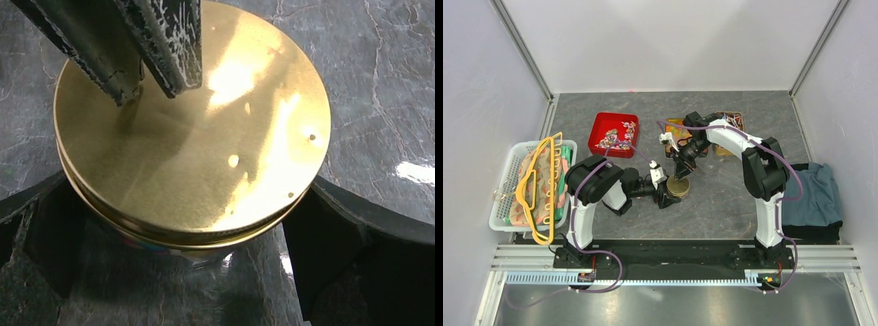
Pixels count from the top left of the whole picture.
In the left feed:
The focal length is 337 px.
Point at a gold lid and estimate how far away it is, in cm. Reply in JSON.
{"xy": [244, 139], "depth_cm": 9.1}
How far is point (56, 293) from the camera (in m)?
0.11
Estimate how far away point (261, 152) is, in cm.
9.0
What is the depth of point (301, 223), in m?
0.12
